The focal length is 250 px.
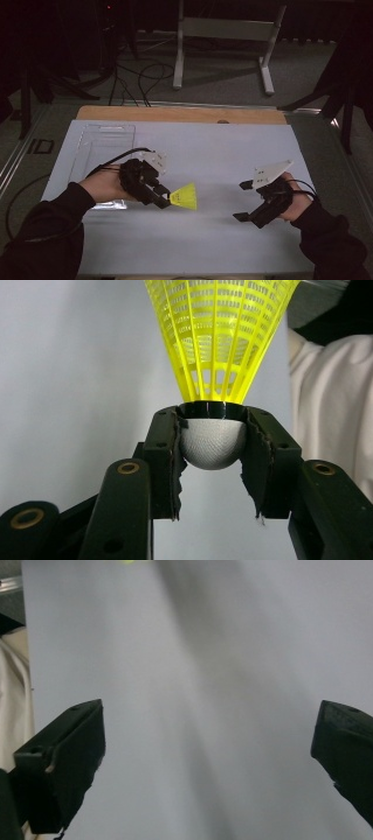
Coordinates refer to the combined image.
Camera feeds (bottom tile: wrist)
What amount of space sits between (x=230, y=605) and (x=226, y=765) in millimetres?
175

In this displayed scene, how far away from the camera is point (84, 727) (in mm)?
77

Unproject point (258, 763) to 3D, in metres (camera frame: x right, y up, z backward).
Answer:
(0.059, -0.053, -0.211)

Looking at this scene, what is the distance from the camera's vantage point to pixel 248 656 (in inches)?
10.01

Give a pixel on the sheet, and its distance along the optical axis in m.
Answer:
[216,677], 0.246 m

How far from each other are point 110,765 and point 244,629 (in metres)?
0.189

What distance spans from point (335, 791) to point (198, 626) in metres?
0.198

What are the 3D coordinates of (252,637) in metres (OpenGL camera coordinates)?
(0.068, 0.065, -0.264)

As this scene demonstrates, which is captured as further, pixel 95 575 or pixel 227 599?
pixel 95 575

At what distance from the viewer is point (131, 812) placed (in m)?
0.200

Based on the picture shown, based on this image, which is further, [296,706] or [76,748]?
[296,706]

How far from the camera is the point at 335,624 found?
26.7cm

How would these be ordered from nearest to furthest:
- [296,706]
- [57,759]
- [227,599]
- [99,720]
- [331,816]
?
[57,759]
[99,720]
[331,816]
[296,706]
[227,599]

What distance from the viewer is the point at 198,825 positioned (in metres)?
0.194

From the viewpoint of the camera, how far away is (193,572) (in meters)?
0.306

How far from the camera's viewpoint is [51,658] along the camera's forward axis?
0.265m

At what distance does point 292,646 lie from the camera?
257 millimetres

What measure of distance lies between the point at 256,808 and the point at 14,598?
137.1cm
